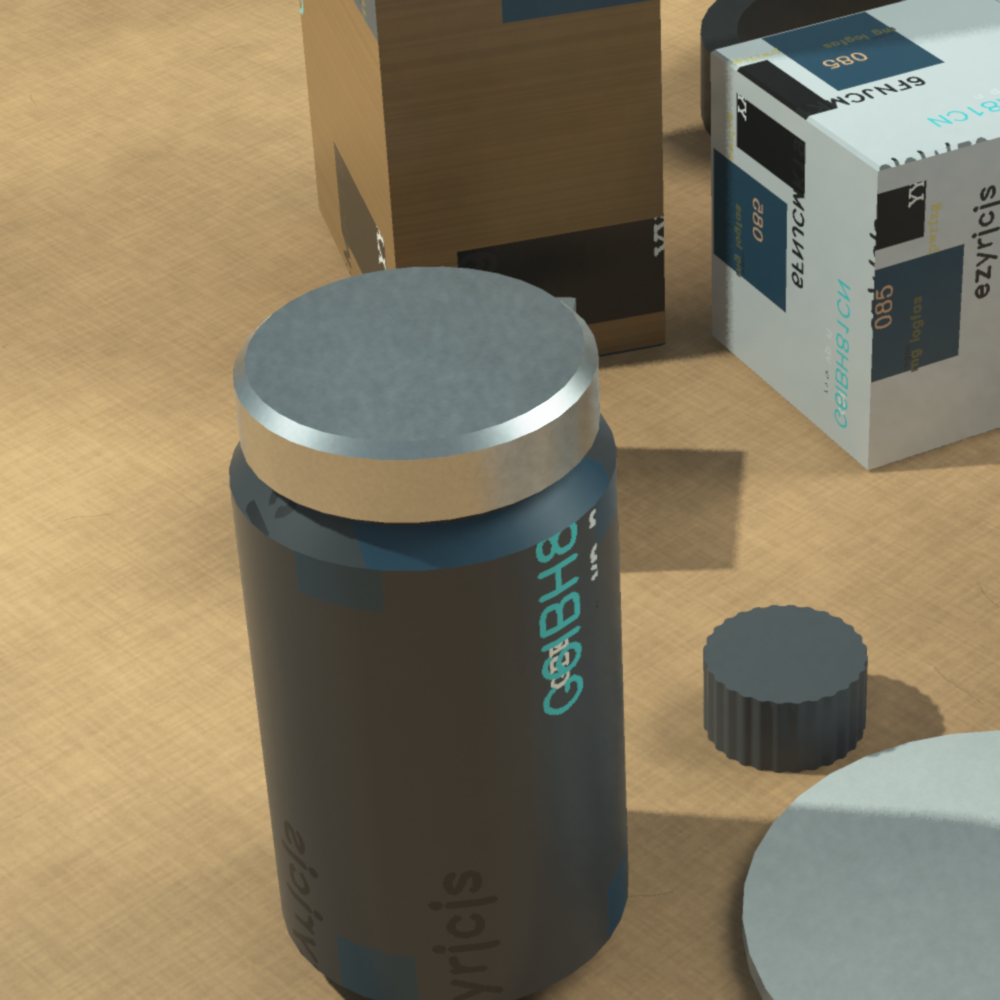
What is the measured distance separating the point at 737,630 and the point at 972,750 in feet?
0.163

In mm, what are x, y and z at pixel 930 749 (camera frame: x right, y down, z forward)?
(80, 46, 505)

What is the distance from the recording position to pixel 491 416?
399 millimetres

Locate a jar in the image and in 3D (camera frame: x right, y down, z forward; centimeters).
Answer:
(435,630), at (-1.0, 2.0, 40.8)

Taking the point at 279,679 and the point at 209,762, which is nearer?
the point at 279,679

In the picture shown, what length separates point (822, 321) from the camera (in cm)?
58.9

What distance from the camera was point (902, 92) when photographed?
57.7cm

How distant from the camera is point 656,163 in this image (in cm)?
61.2

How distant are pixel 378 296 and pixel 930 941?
0.478 ft

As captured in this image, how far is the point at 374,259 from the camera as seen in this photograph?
0.634 metres

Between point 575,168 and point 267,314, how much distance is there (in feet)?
0.314

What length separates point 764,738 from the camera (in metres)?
0.504

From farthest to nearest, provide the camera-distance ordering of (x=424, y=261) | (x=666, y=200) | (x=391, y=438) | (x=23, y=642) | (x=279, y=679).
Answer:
(x=666, y=200), (x=424, y=261), (x=23, y=642), (x=279, y=679), (x=391, y=438)

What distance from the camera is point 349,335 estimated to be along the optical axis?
1.379 feet

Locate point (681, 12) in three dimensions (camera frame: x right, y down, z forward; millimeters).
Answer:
(53, -144, 799)

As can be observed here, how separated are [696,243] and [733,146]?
7.8 cm

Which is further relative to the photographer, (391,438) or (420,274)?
(420,274)

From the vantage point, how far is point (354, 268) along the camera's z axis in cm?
66.5
